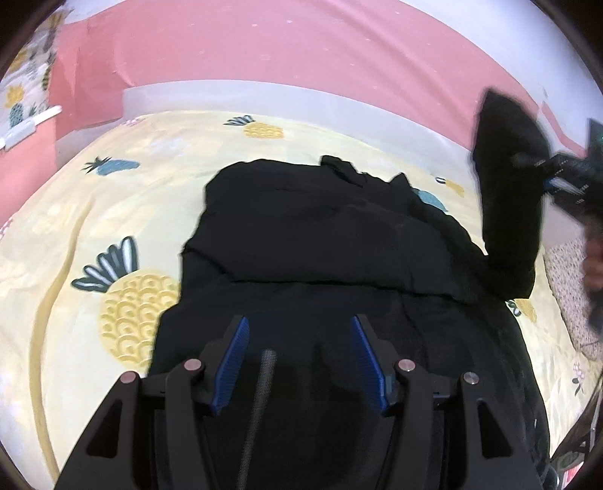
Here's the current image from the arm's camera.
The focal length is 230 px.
1. Does the photo show a large black fabric garment? (Y/N)
Y
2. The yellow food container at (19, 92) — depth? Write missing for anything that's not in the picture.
missing
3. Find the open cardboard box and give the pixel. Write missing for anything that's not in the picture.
missing
